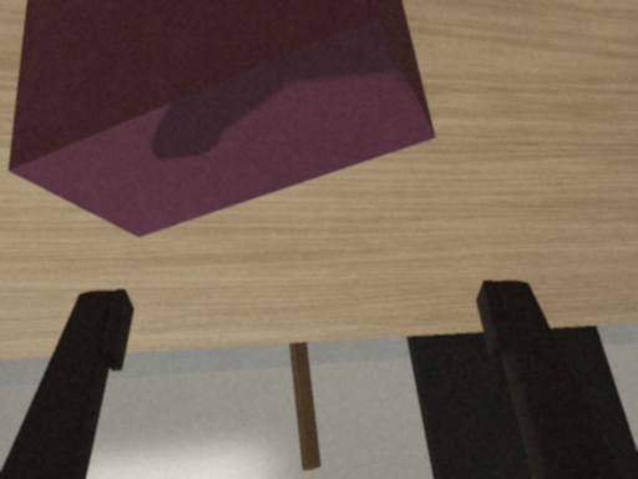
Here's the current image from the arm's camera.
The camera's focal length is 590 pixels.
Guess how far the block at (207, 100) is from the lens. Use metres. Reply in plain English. The block at (207, 100) sits 0.112m from the camera.
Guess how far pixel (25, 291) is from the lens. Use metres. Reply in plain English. Pixel (25, 291) sits 0.335m from the camera.
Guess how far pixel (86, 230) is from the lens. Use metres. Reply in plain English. Pixel (86, 230) sits 0.278m from the camera.
